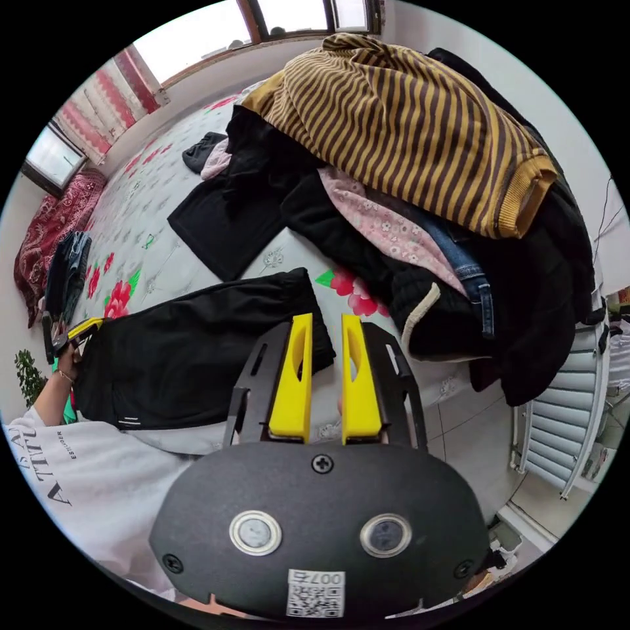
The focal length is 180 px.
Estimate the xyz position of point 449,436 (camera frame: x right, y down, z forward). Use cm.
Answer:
(90.4, 78.0, 90.7)

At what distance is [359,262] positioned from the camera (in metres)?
0.246

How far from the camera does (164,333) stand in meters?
0.270

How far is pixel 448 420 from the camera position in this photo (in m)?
0.929

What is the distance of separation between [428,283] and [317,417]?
22.3 cm

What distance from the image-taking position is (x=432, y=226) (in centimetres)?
17.4

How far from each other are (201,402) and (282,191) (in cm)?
39.6

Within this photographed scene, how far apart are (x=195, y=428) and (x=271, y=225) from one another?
1.295 feet

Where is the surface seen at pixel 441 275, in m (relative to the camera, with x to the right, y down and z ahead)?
(0.138, -0.049, 0.170)

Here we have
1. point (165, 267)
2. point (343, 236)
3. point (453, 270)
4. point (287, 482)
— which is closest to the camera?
point (287, 482)

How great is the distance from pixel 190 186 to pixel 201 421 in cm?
58.1

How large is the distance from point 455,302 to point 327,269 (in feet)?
0.603

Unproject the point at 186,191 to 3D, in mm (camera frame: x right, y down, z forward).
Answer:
(-364, -362, 361)

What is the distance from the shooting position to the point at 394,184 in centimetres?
17.4

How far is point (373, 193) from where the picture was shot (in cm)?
21.3

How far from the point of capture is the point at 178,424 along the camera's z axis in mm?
254

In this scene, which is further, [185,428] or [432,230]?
[185,428]

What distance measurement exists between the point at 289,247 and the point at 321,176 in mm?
128

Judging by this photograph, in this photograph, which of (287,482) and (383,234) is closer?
(287,482)

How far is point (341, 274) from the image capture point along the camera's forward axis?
0.898ft

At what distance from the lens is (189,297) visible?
0.271 metres

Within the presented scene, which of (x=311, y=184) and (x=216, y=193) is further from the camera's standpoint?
(x=216, y=193)

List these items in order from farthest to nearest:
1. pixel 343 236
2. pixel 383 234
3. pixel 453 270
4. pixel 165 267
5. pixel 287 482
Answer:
1. pixel 165 267
2. pixel 343 236
3. pixel 383 234
4. pixel 453 270
5. pixel 287 482
